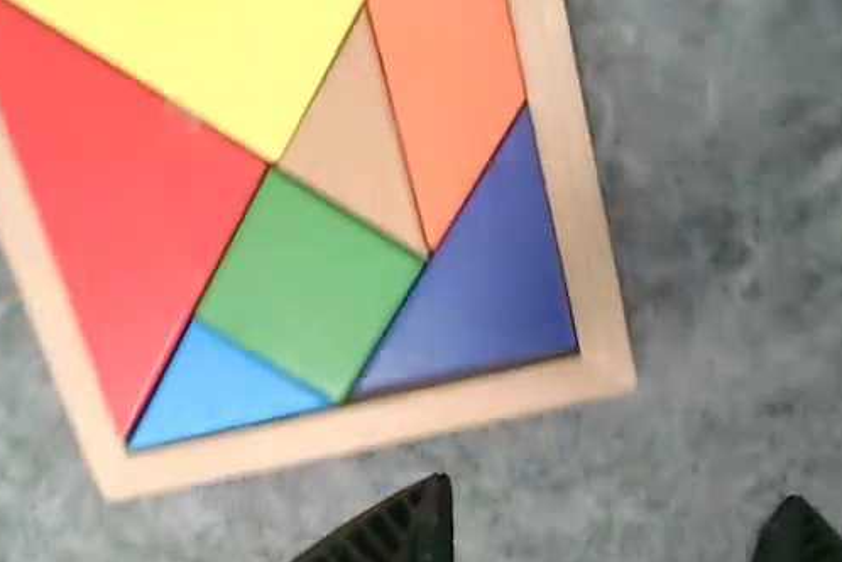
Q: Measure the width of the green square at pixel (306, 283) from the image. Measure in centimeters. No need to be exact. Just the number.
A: 4
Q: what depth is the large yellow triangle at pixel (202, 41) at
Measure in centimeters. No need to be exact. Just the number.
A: 16
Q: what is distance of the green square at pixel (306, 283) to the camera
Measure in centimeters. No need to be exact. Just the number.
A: 17
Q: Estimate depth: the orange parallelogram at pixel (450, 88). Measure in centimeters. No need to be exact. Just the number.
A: 16
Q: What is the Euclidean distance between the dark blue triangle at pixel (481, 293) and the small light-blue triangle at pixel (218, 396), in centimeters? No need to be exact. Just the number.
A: 7
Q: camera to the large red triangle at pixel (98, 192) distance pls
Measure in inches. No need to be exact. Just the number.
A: 7
